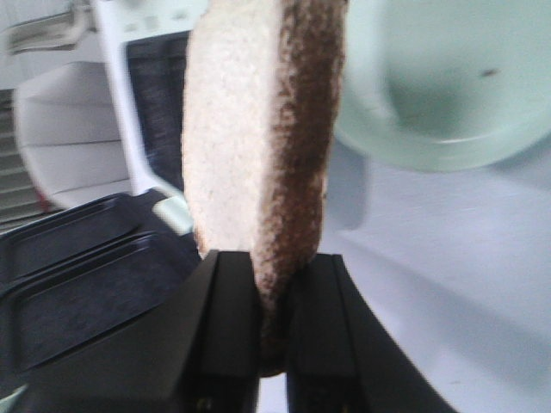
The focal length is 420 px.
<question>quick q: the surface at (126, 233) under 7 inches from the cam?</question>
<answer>No.</answer>
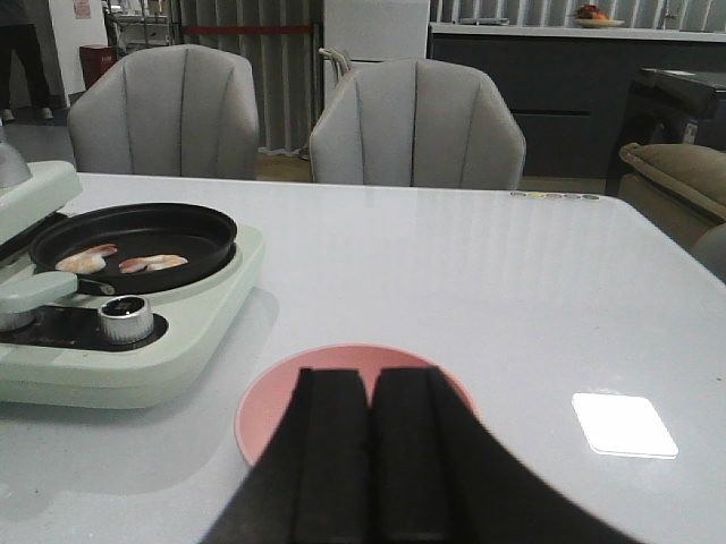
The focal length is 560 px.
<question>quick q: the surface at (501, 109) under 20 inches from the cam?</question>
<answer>No.</answer>
